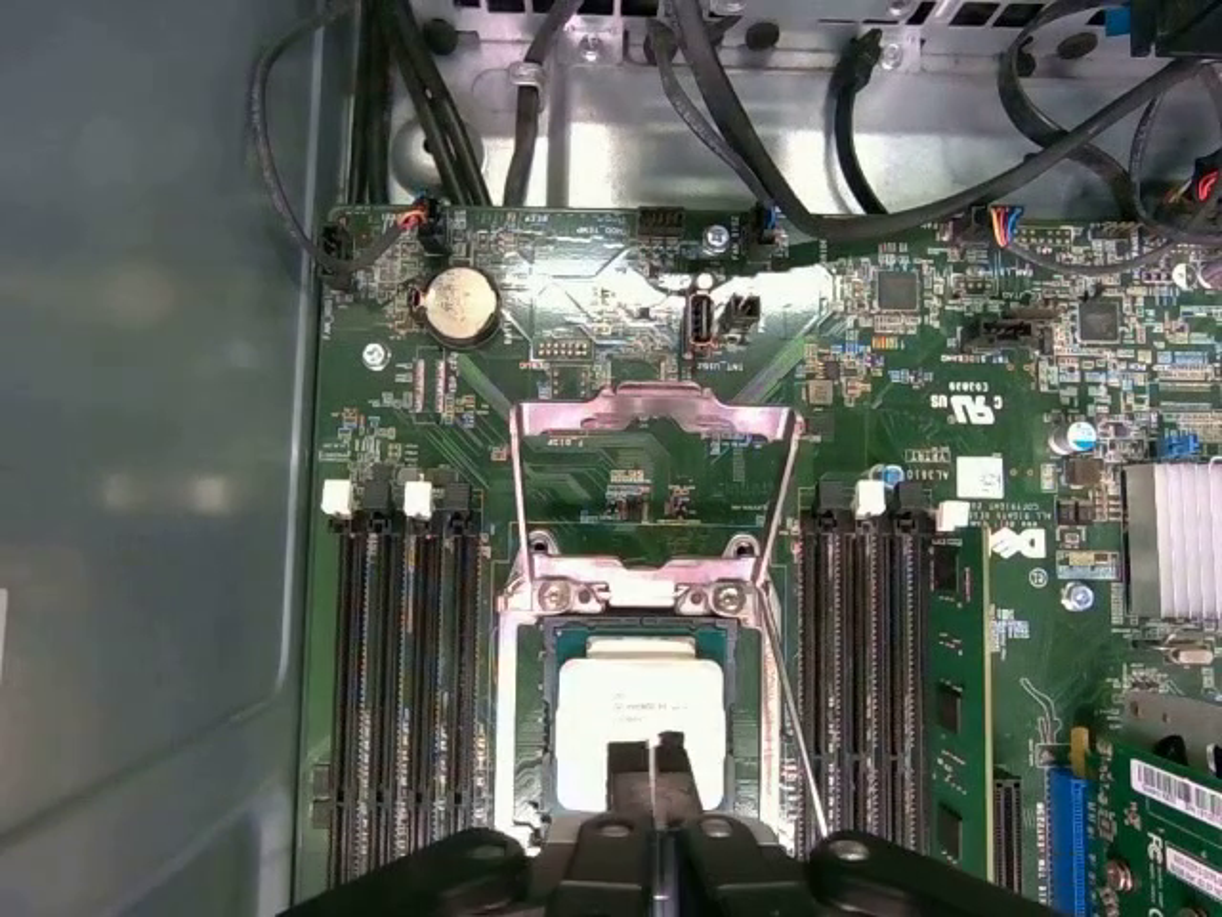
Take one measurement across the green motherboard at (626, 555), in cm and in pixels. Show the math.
Physical size ≈ 22.5 cm
Edges: (310, 549), (1127, 565)
Size in pixels = sqrt((1127 - 310)^2 + (565 - 549)^2) = 817 px
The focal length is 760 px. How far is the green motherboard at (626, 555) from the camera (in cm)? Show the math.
Depth = focal length * physical size / size in pixels = 760 * 22.5 / 817 = 20.9 cm
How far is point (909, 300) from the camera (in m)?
0.214
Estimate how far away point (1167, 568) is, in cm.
19.8
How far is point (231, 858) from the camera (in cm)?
17.3
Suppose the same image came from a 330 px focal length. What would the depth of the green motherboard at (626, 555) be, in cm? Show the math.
Depth = focal length * physical size / size in pixels = 330 * 22.5 / 817 = 9.1 cm
